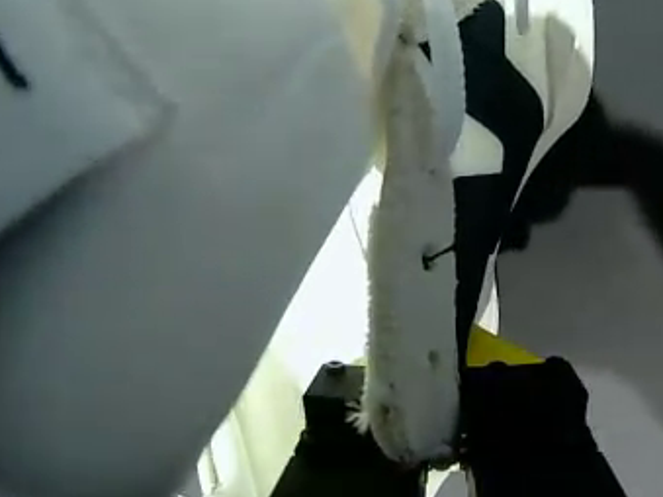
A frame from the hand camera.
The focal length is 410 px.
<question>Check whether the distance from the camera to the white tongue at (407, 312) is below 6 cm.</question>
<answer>no</answer>
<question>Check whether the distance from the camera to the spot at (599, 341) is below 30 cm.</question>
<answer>yes</answer>
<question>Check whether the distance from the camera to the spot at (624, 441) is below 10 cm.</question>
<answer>no</answer>
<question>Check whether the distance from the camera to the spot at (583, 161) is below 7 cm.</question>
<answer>no</answer>
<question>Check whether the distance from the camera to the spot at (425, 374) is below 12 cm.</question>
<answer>yes</answer>
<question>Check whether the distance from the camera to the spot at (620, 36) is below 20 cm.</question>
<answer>yes</answer>
